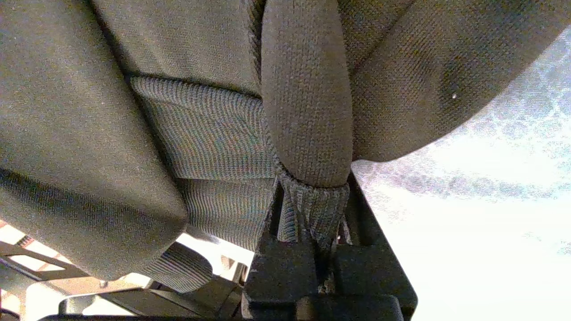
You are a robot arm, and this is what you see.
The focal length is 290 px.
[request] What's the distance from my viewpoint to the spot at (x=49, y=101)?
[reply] 150 mm
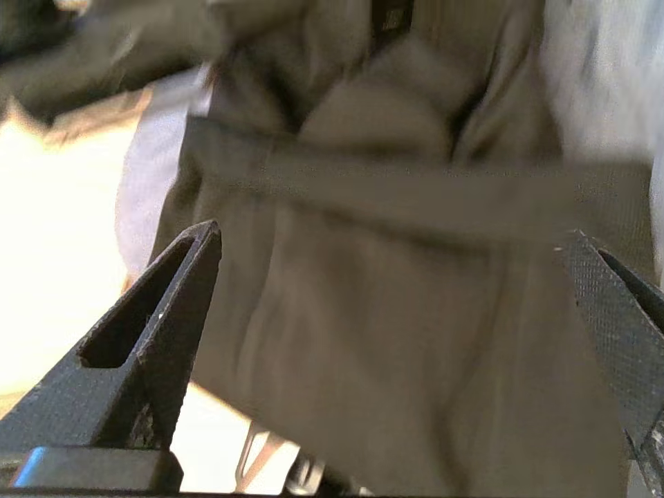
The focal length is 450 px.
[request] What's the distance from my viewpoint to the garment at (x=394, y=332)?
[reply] 286 mm
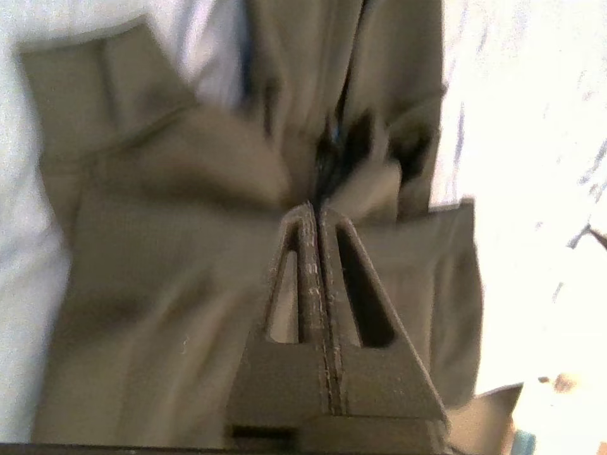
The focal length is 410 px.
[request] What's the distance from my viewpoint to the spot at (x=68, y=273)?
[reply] 239 mm
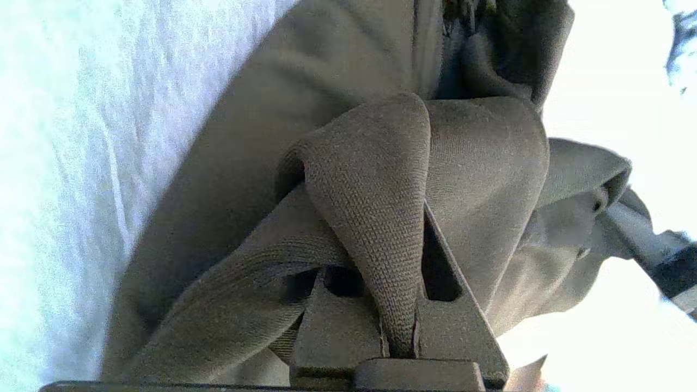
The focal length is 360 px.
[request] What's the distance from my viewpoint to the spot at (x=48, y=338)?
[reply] 165 mm
